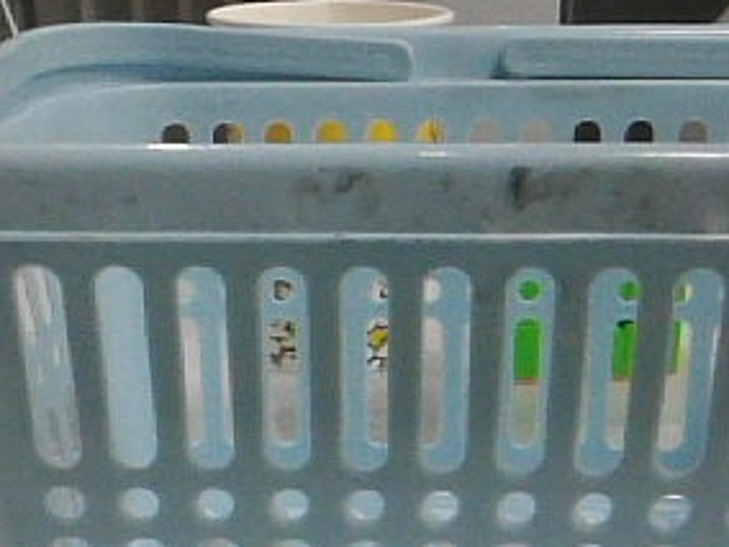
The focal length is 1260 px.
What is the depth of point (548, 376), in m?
0.297
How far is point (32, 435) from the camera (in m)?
0.313
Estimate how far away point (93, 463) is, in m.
0.314
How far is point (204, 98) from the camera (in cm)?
46.6
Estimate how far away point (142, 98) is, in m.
0.465
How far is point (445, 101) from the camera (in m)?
0.464
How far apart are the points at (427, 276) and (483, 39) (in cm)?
21.2
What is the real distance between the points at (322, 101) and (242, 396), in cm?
19.8
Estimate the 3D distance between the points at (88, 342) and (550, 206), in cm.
11.3
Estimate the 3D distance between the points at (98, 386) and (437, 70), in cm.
22.6
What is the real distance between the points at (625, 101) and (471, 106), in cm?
5.6
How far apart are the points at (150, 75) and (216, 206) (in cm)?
22.9
